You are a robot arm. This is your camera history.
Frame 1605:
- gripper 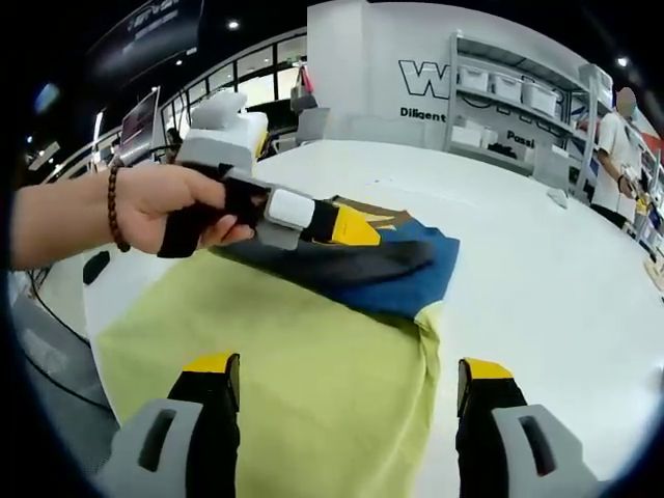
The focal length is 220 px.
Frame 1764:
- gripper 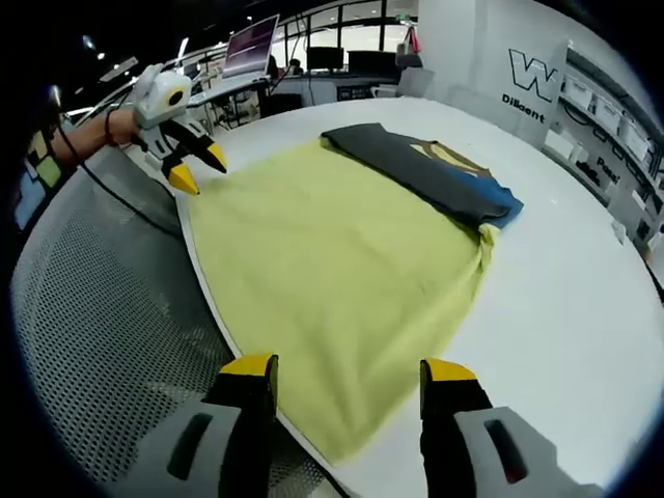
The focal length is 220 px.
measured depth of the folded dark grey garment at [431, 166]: 299 mm
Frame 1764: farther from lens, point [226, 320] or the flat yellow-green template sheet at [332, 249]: the flat yellow-green template sheet at [332, 249]
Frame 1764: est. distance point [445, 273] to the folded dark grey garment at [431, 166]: 202 mm
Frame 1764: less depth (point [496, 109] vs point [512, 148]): point [512, 148]
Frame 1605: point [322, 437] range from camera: 107 mm
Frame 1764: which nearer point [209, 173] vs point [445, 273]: point [445, 273]
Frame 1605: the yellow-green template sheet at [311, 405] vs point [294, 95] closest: the yellow-green template sheet at [311, 405]
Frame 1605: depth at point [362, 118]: 973 mm
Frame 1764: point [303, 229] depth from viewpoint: 209 mm
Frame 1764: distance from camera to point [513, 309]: 154 mm
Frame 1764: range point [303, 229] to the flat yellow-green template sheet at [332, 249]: 39 mm
